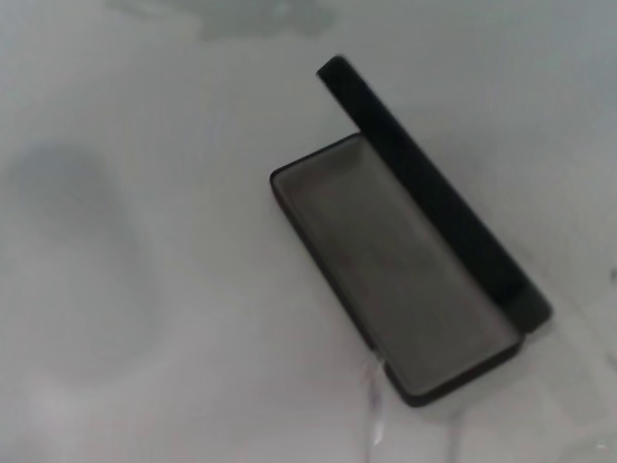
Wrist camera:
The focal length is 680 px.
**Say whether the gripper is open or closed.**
The gripper's fingers can't be made out clearly enough in this photo to tell whether it is open or closed.

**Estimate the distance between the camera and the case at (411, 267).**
The depth is 354 mm.

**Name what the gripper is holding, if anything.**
No gripper can be clearly made out in this photo, so nothing can be seen being held.

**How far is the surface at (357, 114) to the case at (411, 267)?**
About 85 mm.

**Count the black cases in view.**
There is one black case.

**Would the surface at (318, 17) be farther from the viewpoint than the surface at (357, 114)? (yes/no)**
Yes.

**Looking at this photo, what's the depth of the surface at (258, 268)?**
About 375 mm from the camera.

